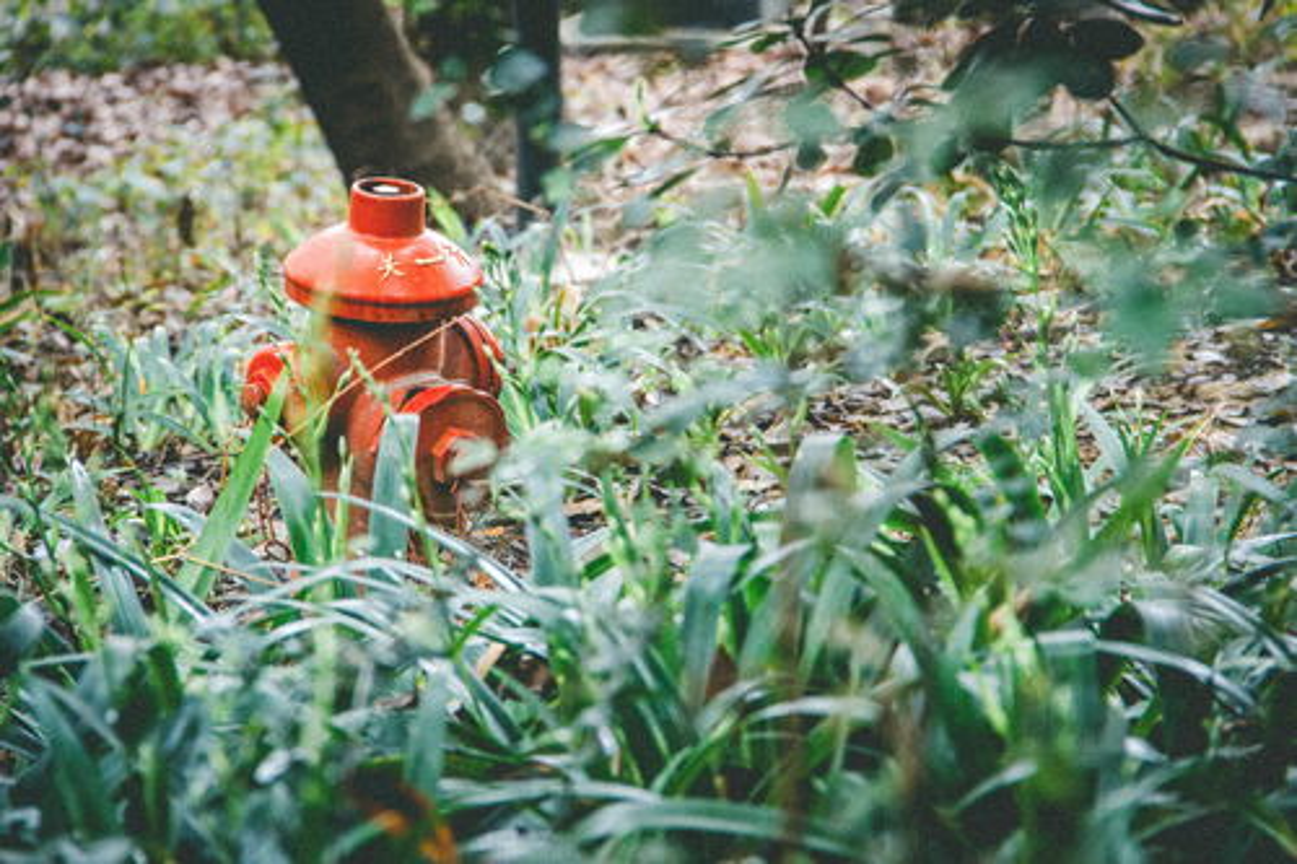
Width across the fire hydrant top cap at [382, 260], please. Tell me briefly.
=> Just about 0.30 m.
